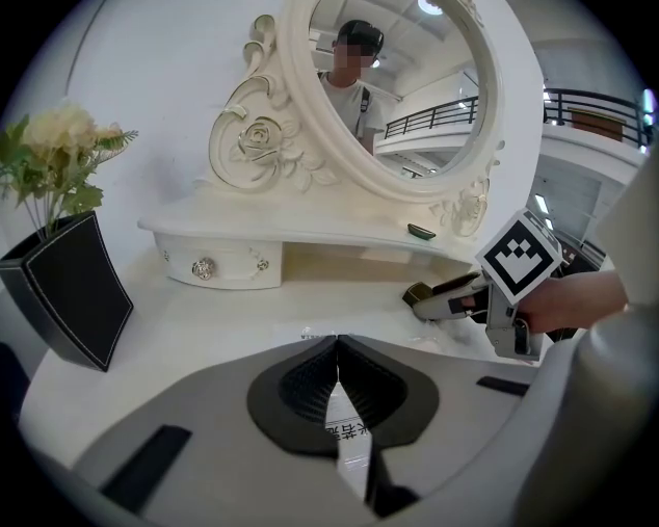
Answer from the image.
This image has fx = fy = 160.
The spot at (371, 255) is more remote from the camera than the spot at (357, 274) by 2.3in.
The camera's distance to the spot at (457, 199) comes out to 12.1in.
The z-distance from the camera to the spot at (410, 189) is 10.2in.
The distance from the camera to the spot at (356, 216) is 10.8in.
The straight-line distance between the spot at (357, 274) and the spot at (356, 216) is 4.2in.
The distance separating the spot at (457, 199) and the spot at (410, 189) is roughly 6.8in.
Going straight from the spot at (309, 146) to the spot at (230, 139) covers 4.7in.
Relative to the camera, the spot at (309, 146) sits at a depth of 8.3in.
